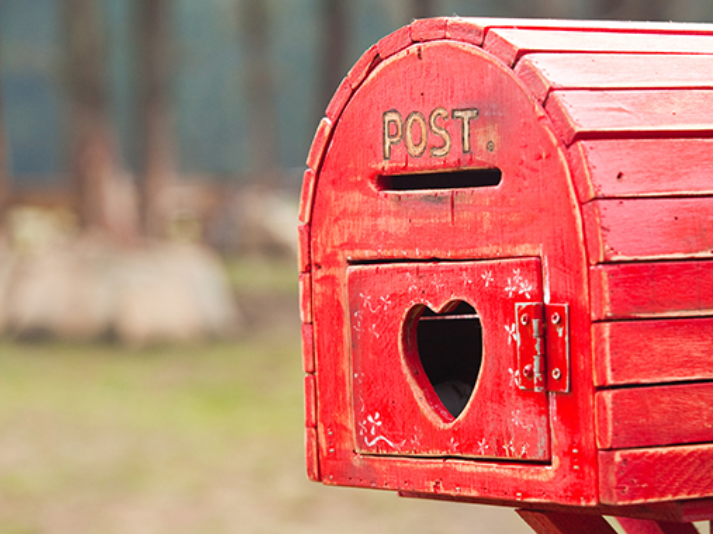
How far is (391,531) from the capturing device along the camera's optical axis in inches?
252

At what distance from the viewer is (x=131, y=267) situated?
40.7ft

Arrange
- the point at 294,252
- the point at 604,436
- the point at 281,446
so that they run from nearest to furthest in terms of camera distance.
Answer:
1. the point at 604,436
2. the point at 281,446
3. the point at 294,252

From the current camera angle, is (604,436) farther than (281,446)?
No

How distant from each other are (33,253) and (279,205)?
28.9 feet

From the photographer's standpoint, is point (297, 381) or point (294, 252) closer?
point (297, 381)

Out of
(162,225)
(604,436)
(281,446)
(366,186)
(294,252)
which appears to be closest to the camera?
(604,436)

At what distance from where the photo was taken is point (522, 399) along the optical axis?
6.60 ft

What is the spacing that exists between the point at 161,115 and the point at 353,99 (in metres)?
13.0

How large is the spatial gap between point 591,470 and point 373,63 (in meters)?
0.75

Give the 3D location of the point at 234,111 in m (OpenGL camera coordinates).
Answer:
(-2.77, 3.52, -30.70)

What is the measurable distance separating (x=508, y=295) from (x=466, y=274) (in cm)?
9

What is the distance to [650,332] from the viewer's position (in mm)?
1879

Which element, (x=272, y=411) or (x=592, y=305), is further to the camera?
(x=272, y=411)

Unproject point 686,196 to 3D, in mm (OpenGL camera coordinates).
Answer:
(463, 100, -1889)

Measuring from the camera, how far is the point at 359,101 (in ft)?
7.34

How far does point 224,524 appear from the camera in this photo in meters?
6.58

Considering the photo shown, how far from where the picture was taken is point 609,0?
334 inches

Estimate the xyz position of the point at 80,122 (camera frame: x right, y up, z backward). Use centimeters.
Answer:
(-273, 143, -1345)

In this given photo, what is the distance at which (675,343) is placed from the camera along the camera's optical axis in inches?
74.6

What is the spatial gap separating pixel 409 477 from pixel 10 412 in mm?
7487

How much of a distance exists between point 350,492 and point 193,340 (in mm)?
5106

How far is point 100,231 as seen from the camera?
515 inches
